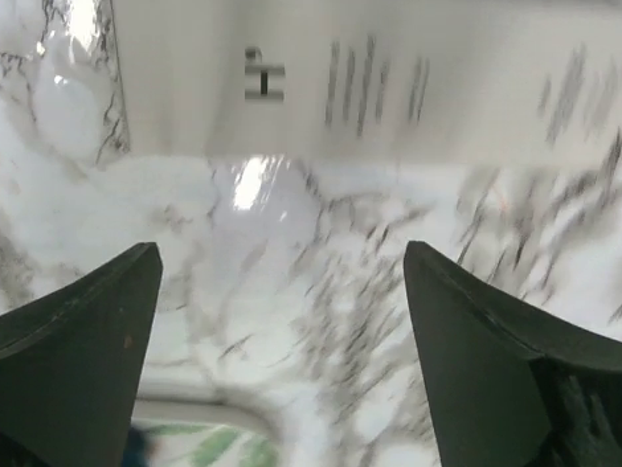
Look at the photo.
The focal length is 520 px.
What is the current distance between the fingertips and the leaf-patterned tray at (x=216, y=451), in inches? Around 9.1 inches, I'd say.
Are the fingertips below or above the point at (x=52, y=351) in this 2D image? The fingertips appear above the point at (x=52, y=351) in the 2D image.
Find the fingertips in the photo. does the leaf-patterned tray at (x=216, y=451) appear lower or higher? In the photo, the leaf-patterned tray at (x=216, y=451) appears lower than the fingertips.
